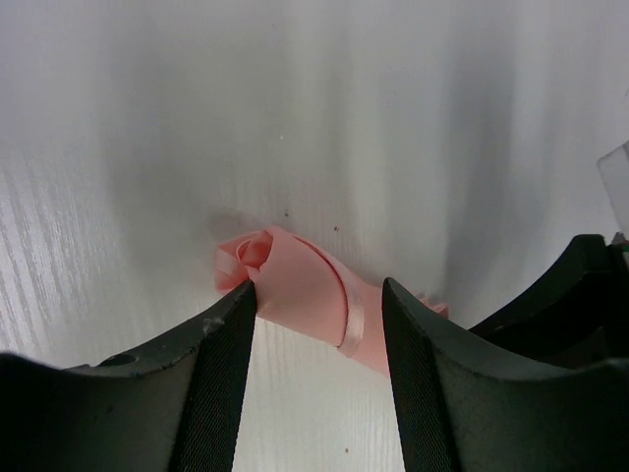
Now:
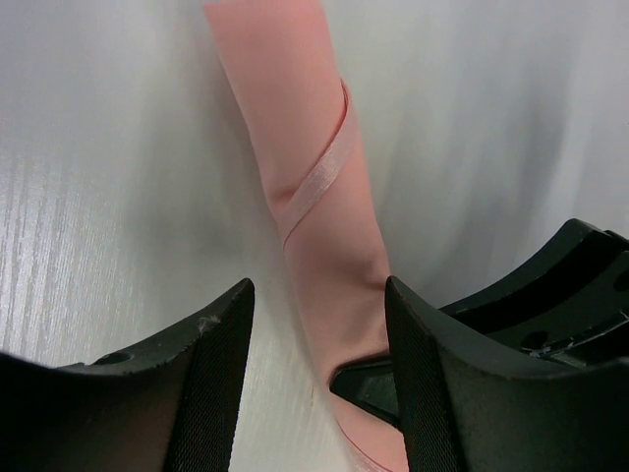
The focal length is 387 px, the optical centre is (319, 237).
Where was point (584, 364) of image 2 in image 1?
moved
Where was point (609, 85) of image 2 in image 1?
out of view
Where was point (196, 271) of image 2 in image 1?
[163, 231]
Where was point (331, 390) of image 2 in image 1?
moved
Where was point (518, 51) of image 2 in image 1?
out of view
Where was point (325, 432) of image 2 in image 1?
hidden
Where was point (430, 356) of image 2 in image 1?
on the gripper
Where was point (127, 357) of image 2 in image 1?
on the gripper
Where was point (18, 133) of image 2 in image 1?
out of view
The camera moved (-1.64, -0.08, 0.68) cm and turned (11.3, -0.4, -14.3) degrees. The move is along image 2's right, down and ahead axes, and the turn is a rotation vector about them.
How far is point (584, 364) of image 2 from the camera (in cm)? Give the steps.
In image 1: it moved, so can't triangulate
Depth by eye ≈ 12.6 cm
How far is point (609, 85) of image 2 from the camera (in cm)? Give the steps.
In image 1: out of view, so can't triangulate
Depth by eye ≈ 25.4 cm
